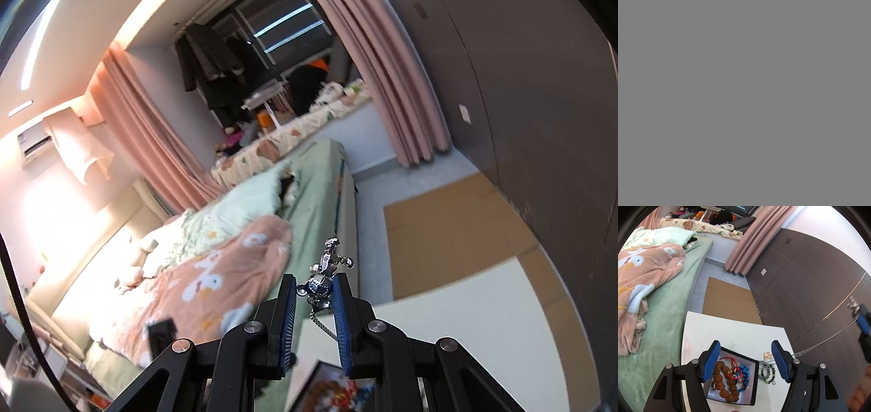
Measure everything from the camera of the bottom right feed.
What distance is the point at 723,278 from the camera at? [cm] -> 134.6 centimeters
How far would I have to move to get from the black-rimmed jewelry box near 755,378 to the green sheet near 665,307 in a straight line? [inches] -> 12.3 inches
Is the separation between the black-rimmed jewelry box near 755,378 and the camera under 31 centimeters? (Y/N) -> Y
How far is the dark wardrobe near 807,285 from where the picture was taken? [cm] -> 70.1 centimeters
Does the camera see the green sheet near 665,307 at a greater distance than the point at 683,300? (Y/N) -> N
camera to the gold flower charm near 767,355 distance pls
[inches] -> 12.5 inches
